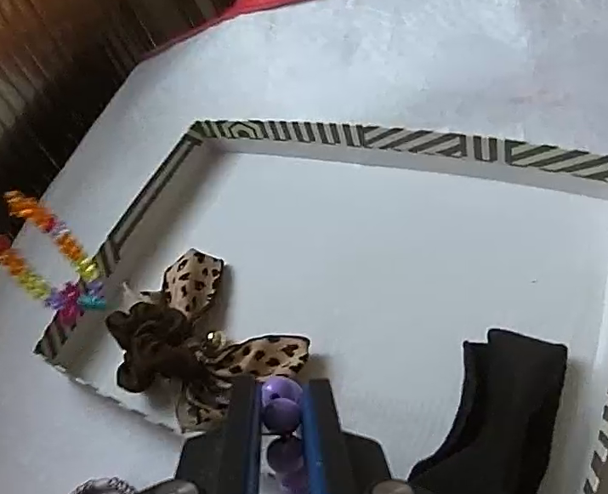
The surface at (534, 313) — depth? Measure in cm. 26.2 cm
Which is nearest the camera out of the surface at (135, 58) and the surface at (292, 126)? the surface at (292, 126)
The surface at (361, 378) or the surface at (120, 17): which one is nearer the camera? the surface at (361, 378)
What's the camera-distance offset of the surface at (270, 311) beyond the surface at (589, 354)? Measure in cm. 7.7 cm
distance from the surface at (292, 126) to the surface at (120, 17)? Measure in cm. 44.3 cm
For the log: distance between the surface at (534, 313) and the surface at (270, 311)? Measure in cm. 15.5 cm
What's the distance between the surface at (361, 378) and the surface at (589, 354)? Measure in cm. 12.3 cm
